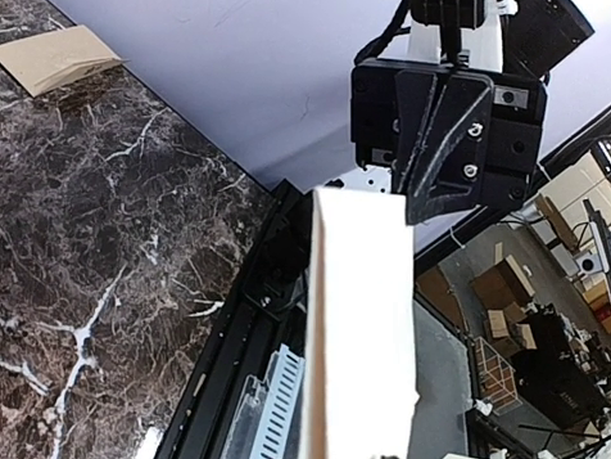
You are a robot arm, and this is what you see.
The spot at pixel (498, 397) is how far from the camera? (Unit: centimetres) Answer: Roughly 252.0 centimetres from the viewpoint.
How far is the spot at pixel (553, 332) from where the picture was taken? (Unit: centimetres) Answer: The depth is 313.5 centimetres.
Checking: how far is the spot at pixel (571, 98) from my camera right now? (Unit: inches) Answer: That's 24.3 inches.
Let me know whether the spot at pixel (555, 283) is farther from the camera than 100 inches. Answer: Yes
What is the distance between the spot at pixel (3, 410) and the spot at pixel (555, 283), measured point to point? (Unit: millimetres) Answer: 4676 millimetres
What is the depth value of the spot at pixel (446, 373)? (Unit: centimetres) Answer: About 77.3 centimetres.
